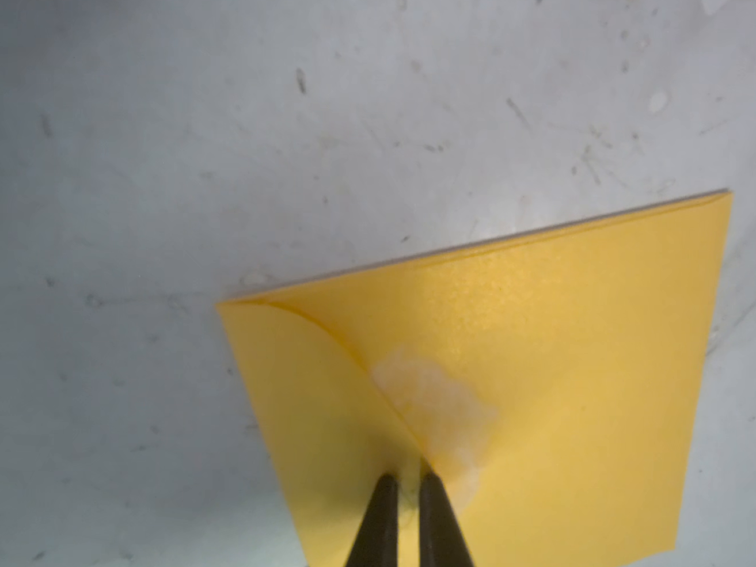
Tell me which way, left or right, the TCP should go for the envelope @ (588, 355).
Right.
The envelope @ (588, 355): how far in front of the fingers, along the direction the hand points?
1.3 cm.
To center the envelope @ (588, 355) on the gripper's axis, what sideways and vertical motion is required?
Right 4.2 cm, up 3.0 cm.
